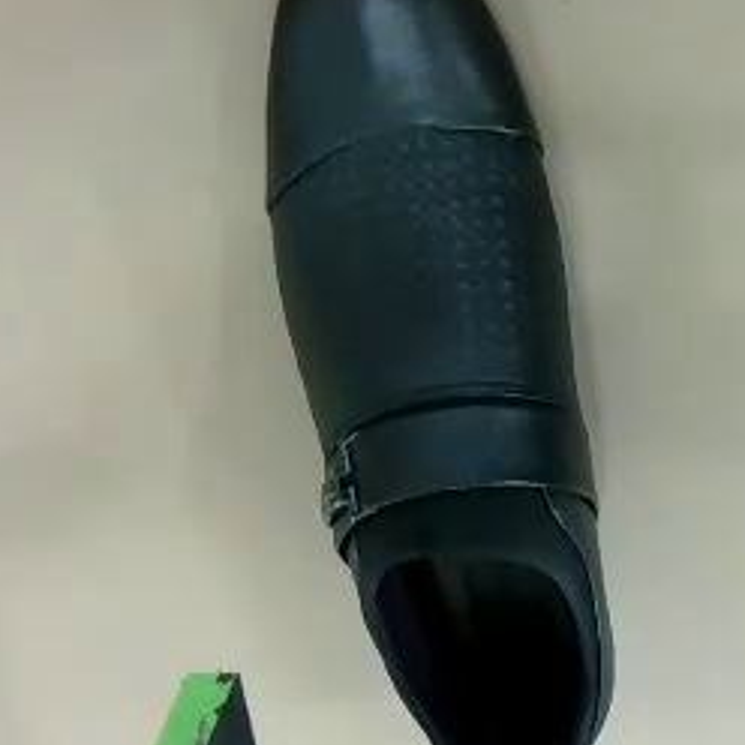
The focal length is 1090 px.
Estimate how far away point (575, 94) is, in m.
0.327
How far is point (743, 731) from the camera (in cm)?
41.8
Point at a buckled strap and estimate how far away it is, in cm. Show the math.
Pixel: (467, 446)
Endpoints: (325, 488), (588, 444)
Apparent size = sqrt((588 - 325)**2 + (488 - 444)**2) = 267 px
Actual size ~ 7.4 cm
Depth = focal length * actual size / apparent size = 1090 * 7.4 / 267 = 30.2 cm
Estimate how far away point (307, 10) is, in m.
0.289
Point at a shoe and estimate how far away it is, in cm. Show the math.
Pixel: (413, 220)
Endpoints: (305, 382), (568, 339)
Apparent size = sqrt((568 - 305)**2 + (382 - 339)**2) = 266 px
Actual size ~ 7.7 cm
Depth = focal length * actual size / apparent size = 1090 * 7.7 / 266 = 31.6 cm
